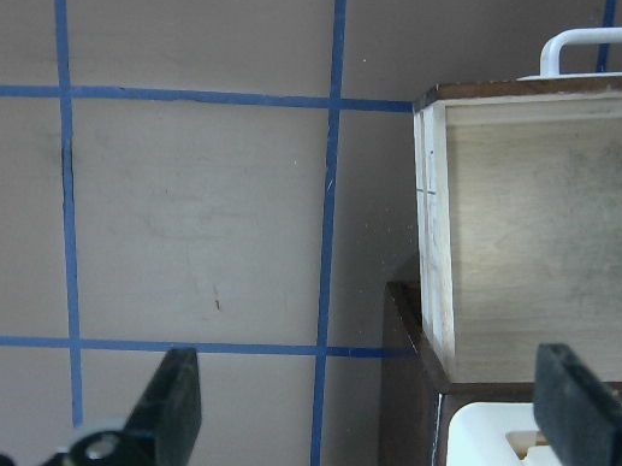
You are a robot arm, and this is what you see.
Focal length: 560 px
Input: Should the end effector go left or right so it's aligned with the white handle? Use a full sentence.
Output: In this image, the white handle sits on the gripper's right.
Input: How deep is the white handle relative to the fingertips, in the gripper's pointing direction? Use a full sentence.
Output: Measured along the approach axis, the fingertips are short of the white handle by 23.7 cm.
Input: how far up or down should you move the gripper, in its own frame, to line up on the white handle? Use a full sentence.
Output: In the wrist view, the vertical jog that puts the tool tip in line with the white handle is 10.9 cm up.
